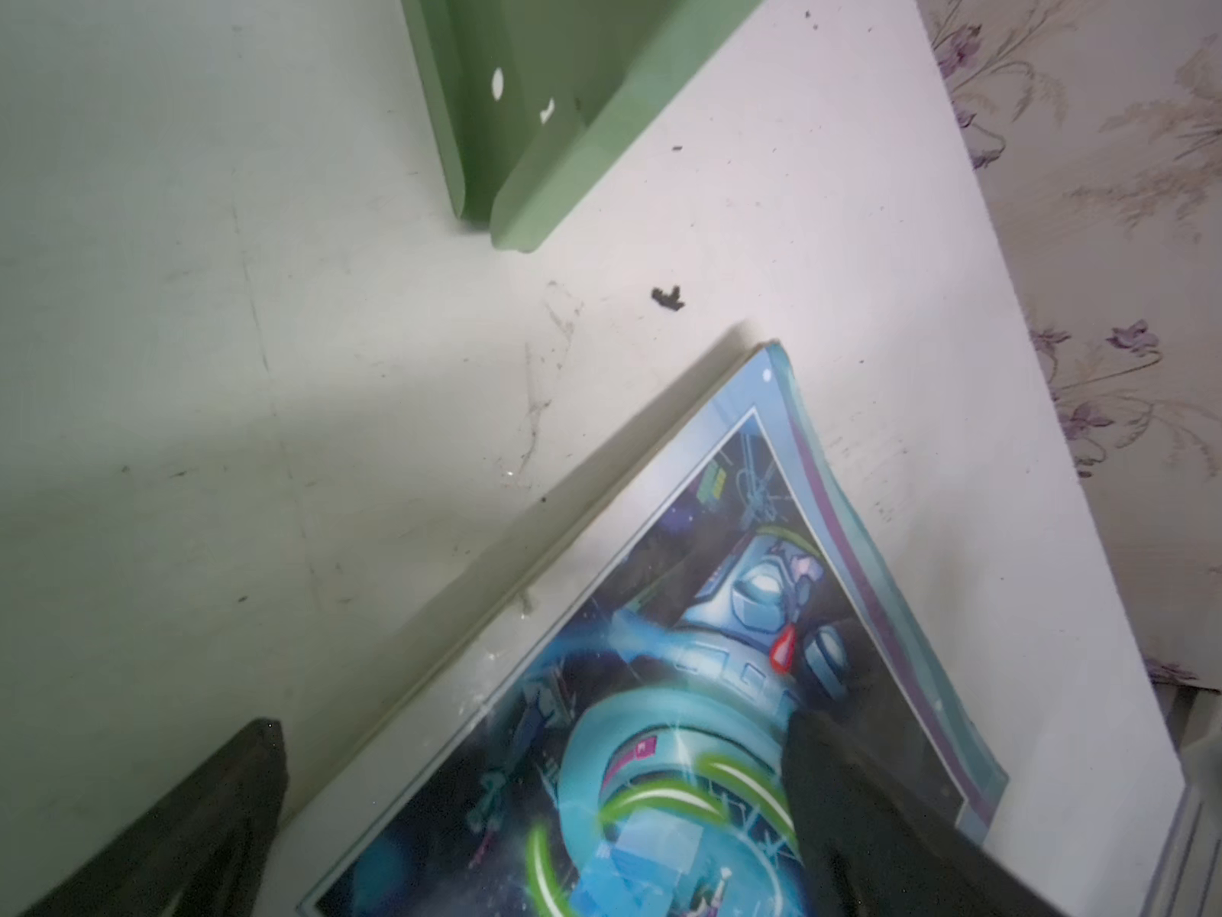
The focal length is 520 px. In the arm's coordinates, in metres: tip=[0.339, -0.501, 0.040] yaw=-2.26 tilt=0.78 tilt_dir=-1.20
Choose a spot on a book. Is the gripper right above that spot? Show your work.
Book: at (688, 674)
Spot straight below the gripper: (485, 703)
Gap right in the image ≈ 0.062 m
Gap up in the image ≈ 0.000 m
Image right, in the arm's axes = (cos(yaw), sin(yaw)) = (cos(-2.26), sin(-2.26)) = (-0.636, -0.772)
Image up, in the arm's axes = (-sin(yaw), cos(yaw)) = (0.772, -0.636)
Move = gap right · image right + gap up · image up = 0.062 · (-0.636, -0.772) + 0.000 · (0.772, -0.636) = (-0.039, -0.048) m
Target = tip + move = (0.339, -0.501) + (-0.039, -0.048) = (0.300, -0.549) m
Length of the move = √((-0.039)² + (-0.048)²) = 0.062 m
Lined up (within 0.02 m)? 0.062 ≥ 0.02, so no
